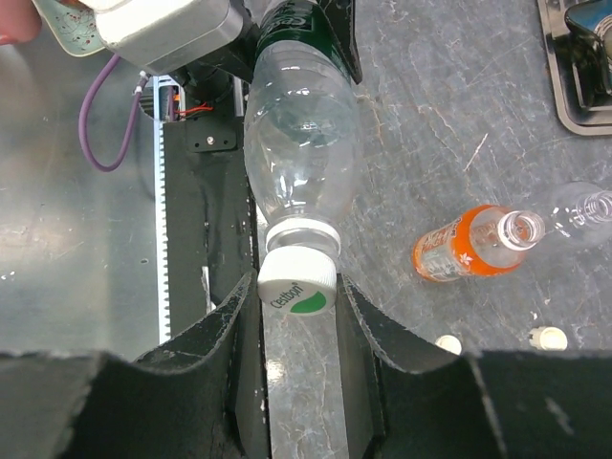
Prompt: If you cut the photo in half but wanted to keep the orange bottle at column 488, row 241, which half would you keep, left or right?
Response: Right

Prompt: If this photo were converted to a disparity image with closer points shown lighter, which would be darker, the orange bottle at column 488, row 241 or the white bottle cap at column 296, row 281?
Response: The orange bottle

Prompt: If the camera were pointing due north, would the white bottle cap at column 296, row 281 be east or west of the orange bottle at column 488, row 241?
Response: West

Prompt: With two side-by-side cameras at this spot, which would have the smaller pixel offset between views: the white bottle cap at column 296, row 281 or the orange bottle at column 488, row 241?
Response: The orange bottle

